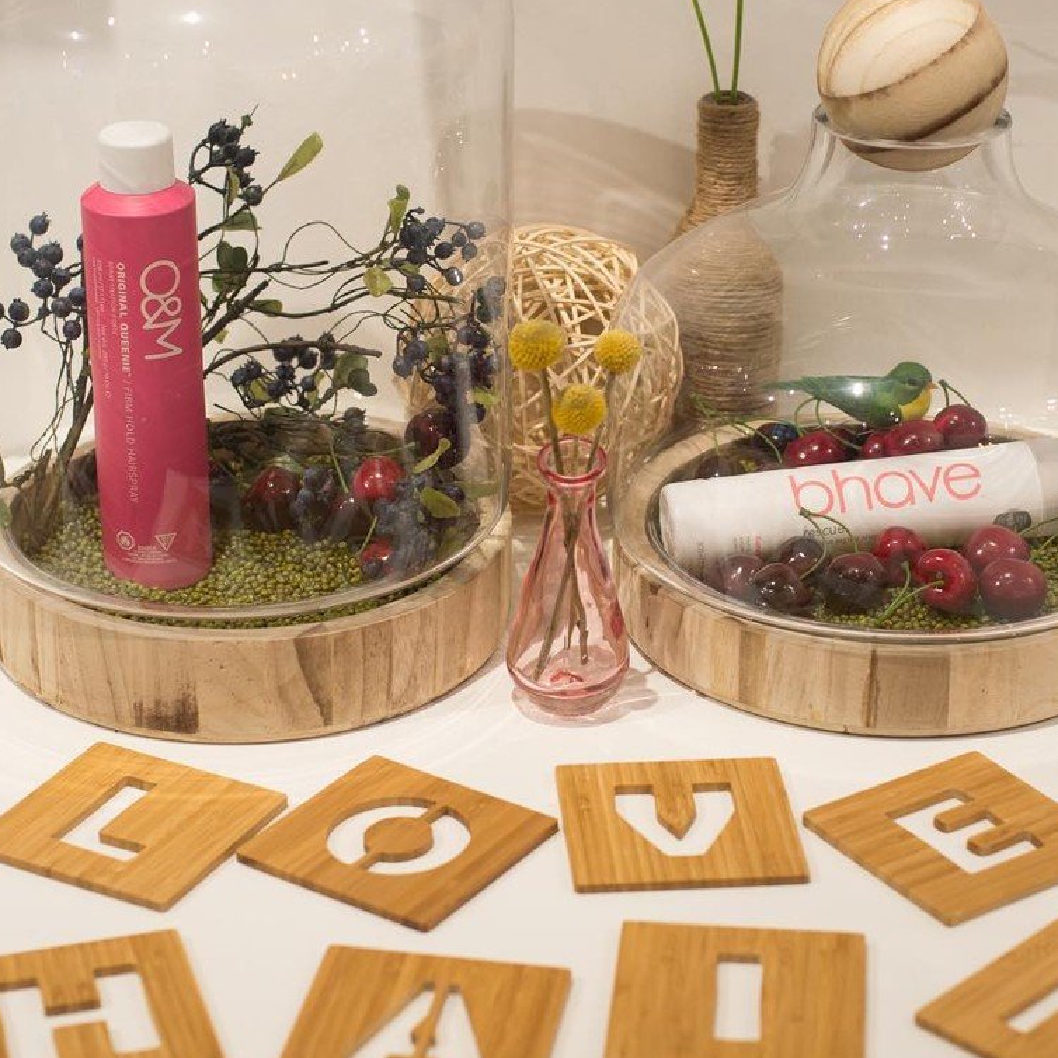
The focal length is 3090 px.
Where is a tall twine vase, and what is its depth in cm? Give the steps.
Location: (730, 271)
Edges: (726, 104), (733, 414)
Span in pixels = √((733 − 726)² + (414 − 104)²) = 310 px
Actual span ≈ 16.2 cm
Distance = focal length × actual span ÷ span in pixels = 3090 × 16.2 ÷ 310 = 161.5 cm
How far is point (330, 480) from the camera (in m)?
1.53
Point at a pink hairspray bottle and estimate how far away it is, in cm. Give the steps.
Location: (148, 359)
Edges: (134, 121), (160, 584)
Span in pixels = √((160 − 134)² + (584 − 121)²) = 464 px
Actual span ≈ 22.1 cm
Distance = focal length × actual span ÷ span in pixels = 3090 × 22.1 ÷ 464 = 147.2 cm
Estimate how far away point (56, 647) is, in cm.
148.6
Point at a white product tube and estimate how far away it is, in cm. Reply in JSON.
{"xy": [884, 498], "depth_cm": 152.9}
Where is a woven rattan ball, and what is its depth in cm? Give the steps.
Location: (581, 315)
Edges: (543, 503), (574, 226)
Span in pixels = √((574 − 543)² + (503 − 226)²) = 279 px
Actual span ≈ 14.7 cm
Distance = focal length × actual span ÷ span in pixels = 3090 × 14.7 ÷ 279 = 162.8 cm
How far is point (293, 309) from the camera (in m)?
1.61
